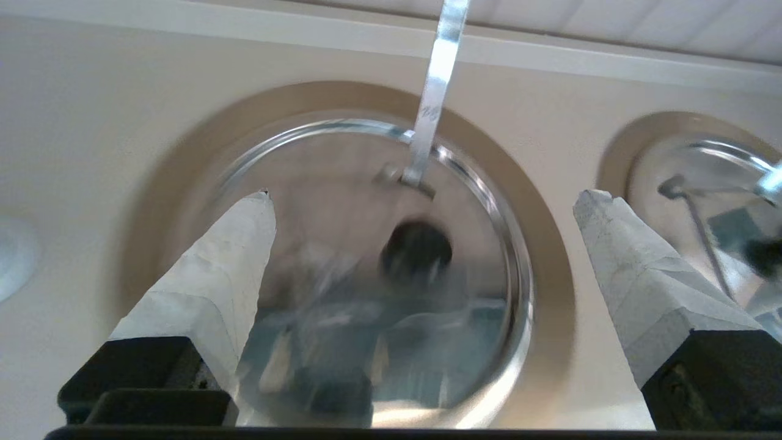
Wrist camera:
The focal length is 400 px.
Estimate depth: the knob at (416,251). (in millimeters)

287 mm

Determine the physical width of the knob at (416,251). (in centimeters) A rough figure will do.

5 cm

